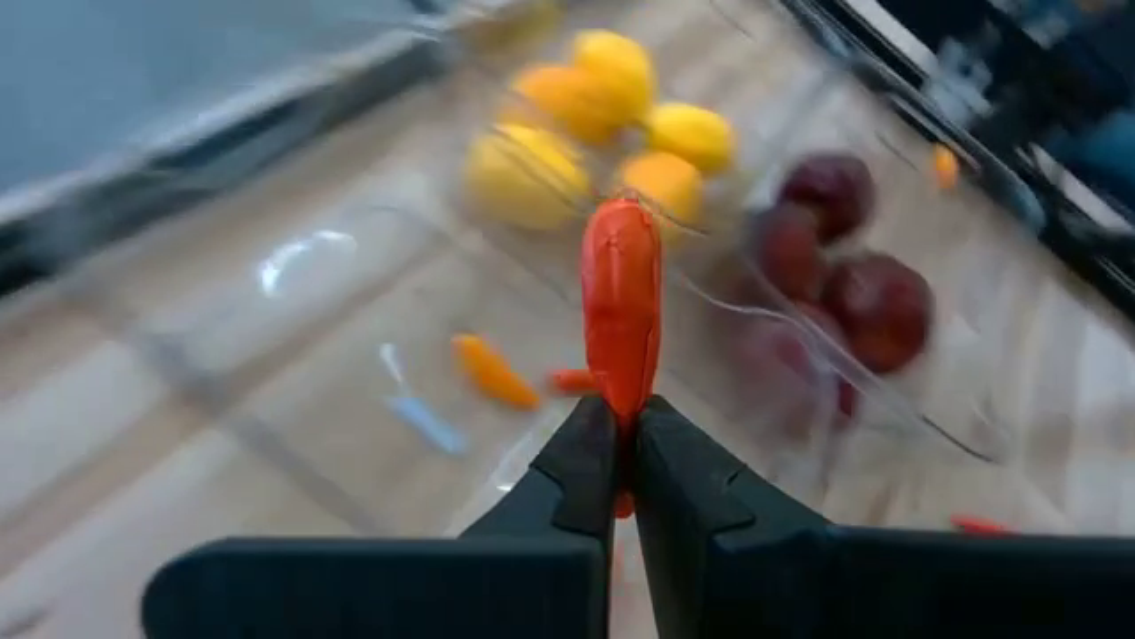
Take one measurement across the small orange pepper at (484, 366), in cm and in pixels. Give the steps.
Actual size ≈ 5.0 cm
Endpoints: (457, 336), (522, 407)
Size in pixels = √((522 - 457)² + (407 - 336)²) = 96 px
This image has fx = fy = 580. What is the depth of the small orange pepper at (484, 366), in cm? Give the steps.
Distance = focal length · actual size / size in pixels = 580 · 5.0 / 96 = 30.2 cm
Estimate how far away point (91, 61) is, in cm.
29.0
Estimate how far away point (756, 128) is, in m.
0.49
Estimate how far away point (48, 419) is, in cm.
22.2
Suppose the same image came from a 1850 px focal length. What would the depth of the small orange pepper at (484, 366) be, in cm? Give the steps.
Distance = focal length · actual size / size in pixels = 1850 · 5.0 / 96 = 96.4 cm
